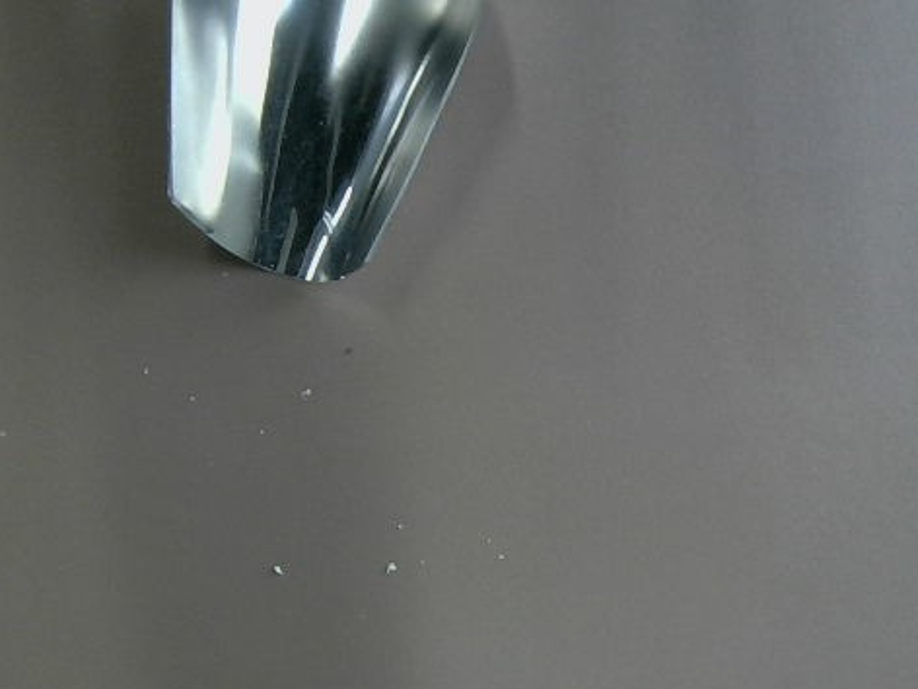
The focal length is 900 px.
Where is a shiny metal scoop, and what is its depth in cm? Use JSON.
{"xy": [316, 82], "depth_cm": 29.1}
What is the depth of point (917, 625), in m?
0.320
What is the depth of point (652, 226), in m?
0.317
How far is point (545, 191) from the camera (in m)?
0.317
